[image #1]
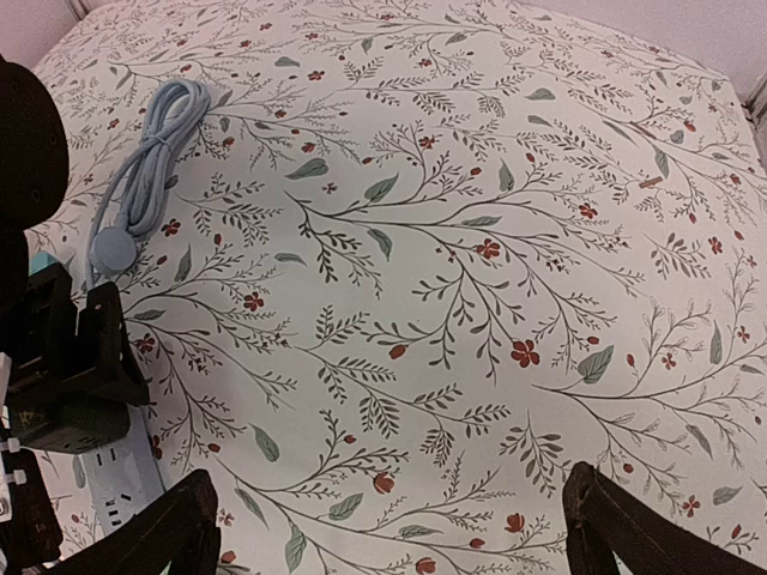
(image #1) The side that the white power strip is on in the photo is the left.
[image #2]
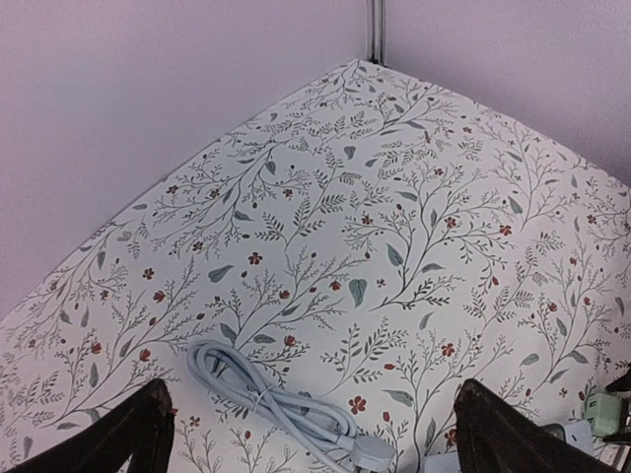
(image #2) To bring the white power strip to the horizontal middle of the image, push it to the left.
